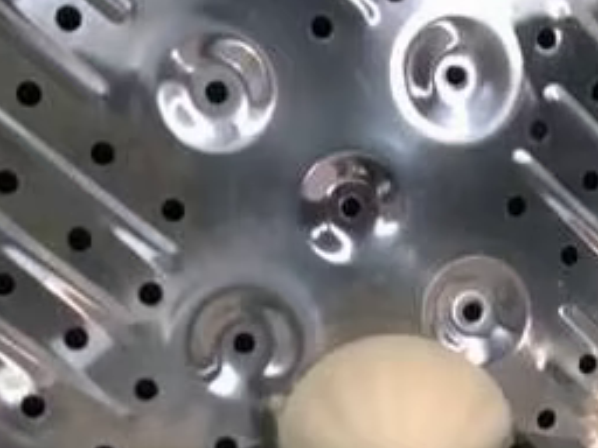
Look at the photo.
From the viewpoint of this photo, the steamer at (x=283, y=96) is 0.23 meters away.
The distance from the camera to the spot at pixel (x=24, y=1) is 0.22 meters.
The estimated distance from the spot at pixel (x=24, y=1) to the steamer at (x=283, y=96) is 0.07 meters.
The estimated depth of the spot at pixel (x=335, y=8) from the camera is 0.23 meters.
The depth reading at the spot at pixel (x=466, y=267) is 0.24 meters.
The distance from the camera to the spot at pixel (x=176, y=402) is 0.23 meters.
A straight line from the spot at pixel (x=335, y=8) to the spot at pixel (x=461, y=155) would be 0.06 meters long.
